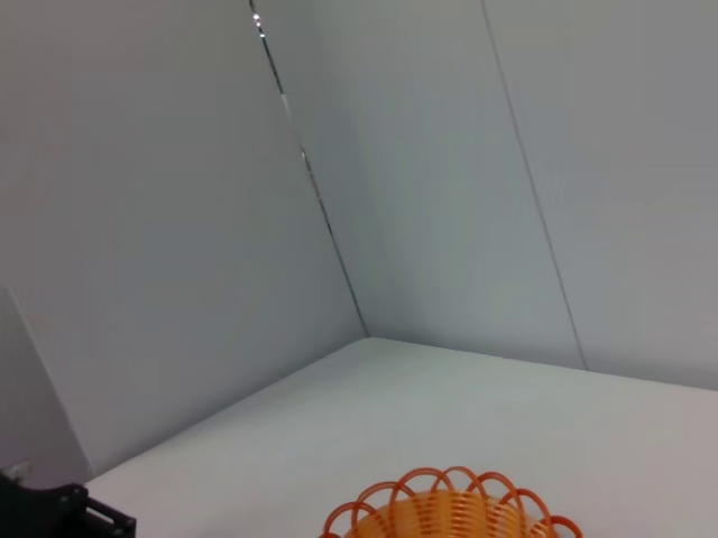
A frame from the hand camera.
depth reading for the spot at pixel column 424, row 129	69.3cm.
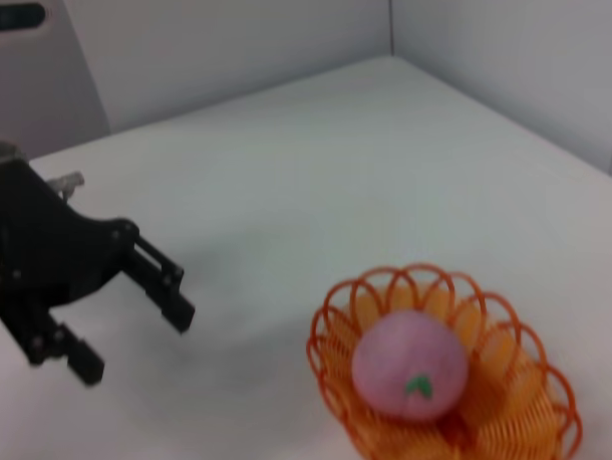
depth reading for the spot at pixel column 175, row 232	56.1cm.
